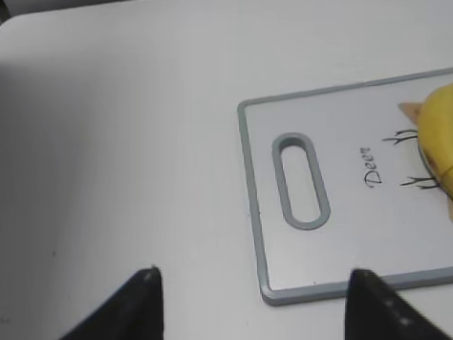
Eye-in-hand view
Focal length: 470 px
the board near x=357, y=202 distance along gripper axis:
0.265 m.
the board near x=357, y=202 offset from gripper (L/R):
0.092 m right.
